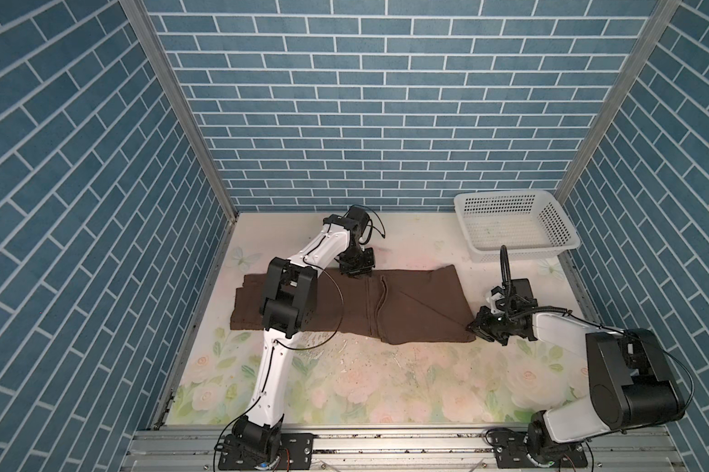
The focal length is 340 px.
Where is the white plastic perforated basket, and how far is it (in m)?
(497, 226), 1.199 m
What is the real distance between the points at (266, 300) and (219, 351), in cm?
39.5
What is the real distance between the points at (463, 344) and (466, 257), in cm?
30.4
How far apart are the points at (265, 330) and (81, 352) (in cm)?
34.6
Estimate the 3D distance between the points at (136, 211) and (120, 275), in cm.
15.4
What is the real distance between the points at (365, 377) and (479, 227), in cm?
65.1
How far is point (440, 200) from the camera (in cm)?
123.2
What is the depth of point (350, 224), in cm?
79.4
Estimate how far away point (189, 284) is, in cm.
100.0
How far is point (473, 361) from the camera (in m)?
0.892
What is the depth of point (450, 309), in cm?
97.0
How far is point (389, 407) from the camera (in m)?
0.823
